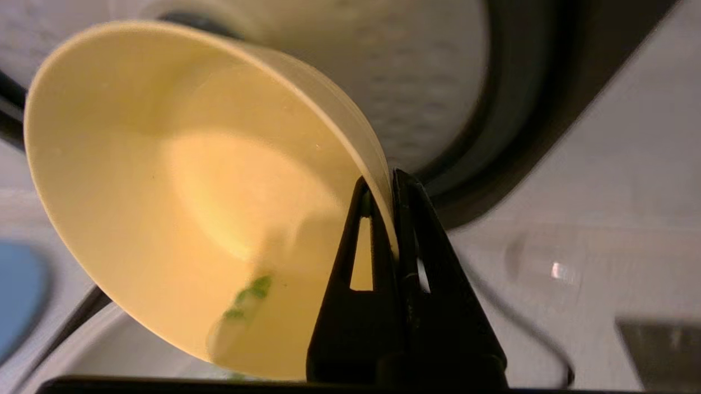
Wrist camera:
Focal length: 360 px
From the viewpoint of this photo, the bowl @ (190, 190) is 19.4 centimetres away.
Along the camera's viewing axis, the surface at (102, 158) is 16.5 centimetres out.
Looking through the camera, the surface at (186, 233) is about 19.7 centimetres away.
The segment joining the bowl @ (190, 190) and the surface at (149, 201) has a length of 2.0 centimetres.
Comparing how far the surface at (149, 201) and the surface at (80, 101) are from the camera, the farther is the surface at (149, 201).
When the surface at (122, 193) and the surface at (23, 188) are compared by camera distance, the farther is the surface at (23, 188).
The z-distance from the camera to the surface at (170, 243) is 19.1 centimetres.
